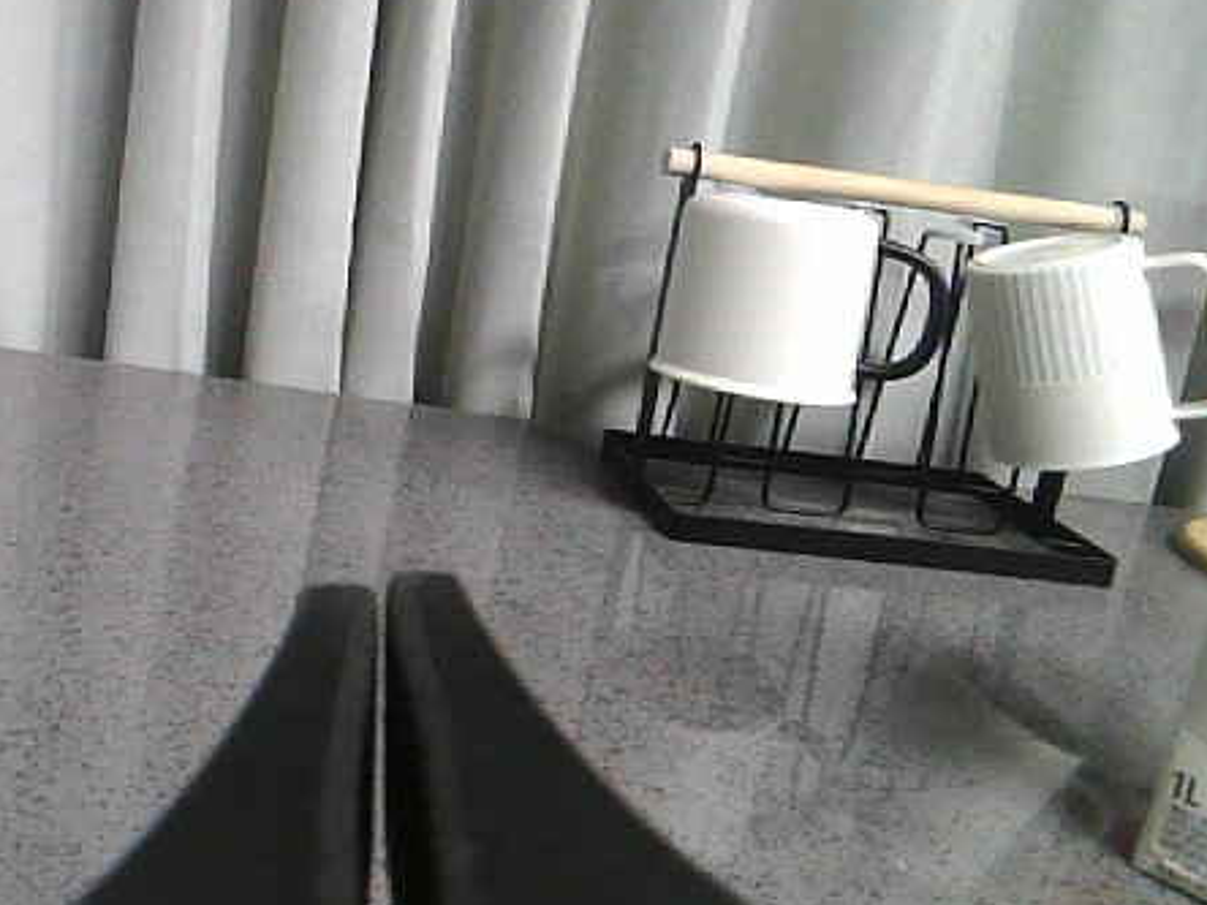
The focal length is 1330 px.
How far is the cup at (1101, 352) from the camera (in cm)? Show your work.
Actual span: about 10.5 cm
Endpoints: (1087, 235), (1115, 462)
Apparent span = sqrt((1115 - 1087)^2 + (462 - 235)^2) = 229 px
Depth = focal length * actual span / apparent span = 1330 * 10.5 / 229 = 61.0 cm
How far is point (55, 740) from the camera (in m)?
0.385
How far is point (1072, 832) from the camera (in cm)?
42.2
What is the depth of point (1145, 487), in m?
0.802
